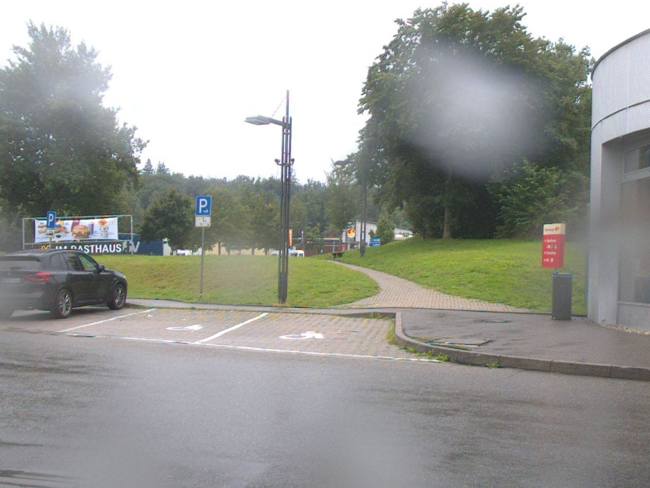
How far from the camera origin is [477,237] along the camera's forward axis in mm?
49197

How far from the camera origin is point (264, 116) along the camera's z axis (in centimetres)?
2193

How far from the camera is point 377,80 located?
41.6 meters

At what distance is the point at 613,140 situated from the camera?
54.4ft

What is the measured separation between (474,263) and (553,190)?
39.9ft

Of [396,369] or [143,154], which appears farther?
[143,154]

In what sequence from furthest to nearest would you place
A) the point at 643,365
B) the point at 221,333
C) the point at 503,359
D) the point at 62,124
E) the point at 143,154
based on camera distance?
the point at 143,154 > the point at 62,124 > the point at 221,333 > the point at 503,359 > the point at 643,365

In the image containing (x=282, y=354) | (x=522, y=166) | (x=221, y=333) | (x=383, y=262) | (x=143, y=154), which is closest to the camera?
(x=282, y=354)

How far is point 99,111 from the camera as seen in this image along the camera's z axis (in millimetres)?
56361

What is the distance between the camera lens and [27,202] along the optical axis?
200ft

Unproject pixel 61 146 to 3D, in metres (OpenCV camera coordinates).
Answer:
(-16.70, -5.90, 51.53)

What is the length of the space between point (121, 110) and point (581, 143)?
3640 cm

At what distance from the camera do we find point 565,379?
32.5ft

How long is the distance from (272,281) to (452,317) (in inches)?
417

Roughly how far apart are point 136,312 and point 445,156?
2592 cm

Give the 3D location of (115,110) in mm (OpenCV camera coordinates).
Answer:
(-16349, -9928, 63546)

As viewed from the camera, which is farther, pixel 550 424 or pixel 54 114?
pixel 54 114

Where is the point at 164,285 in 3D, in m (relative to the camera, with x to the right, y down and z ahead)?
(-5.82, 1.44, 29.35)

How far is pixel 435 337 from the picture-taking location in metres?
13.7

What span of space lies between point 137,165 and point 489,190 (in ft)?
81.6

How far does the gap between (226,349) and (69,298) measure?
27.7 ft

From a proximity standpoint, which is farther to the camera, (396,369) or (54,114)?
(54,114)

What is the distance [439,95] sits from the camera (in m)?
41.0
